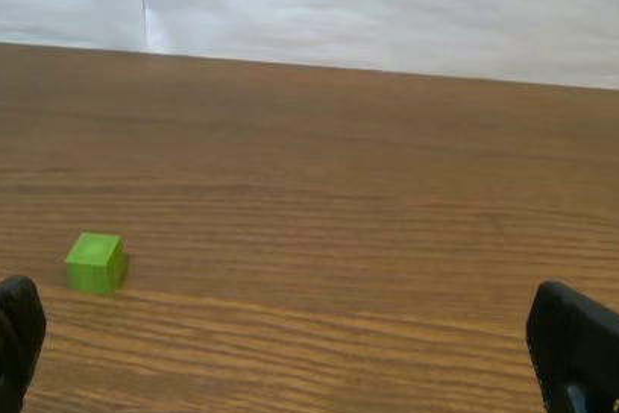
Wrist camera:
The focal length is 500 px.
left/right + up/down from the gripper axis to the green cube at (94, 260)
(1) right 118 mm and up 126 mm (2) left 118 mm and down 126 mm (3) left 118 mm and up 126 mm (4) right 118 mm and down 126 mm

2

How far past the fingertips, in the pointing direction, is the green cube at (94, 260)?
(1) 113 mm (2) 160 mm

2

